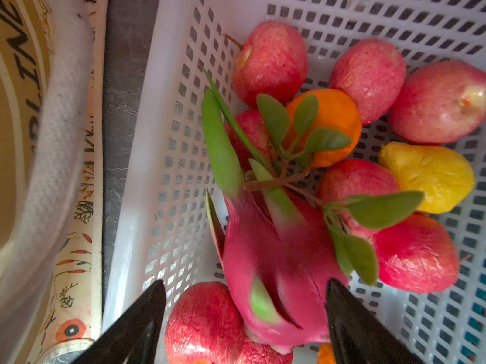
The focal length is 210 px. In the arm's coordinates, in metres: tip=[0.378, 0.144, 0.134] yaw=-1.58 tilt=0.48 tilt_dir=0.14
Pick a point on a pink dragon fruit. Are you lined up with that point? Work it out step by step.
Pink dragon fruit: at (276, 258)
Spot straight below the gripper: (243, 267)
Offset right in the picture ≈ 0.019 m
Offset up in the picture ≈ 0.007 m
Picture right, in the arm's axes = (cos(yaw), sin(yaw)) = (cos(-1.58), sin(-1.58)) = (-0.009, -1.000)
Picture up, in the arm's axes = (-sin(yaw), cos(yaw)) = (1.000, -0.009)
Move = offset right × picture right + offset up × picture up = 0.019 × (-0.009, -1.000) + 0.007 × (1.000, -0.009) = (0.007, -0.019) m
Goal = tip + move = (0.378, 0.144) + (0.007, -0.019) = (0.385, 0.125) m
Length of the move = √(0.007² + (-0.019)²) = 0.02025 m
Lined up (within 0.02 m)? 0.02025 ≥ 0.02, so no
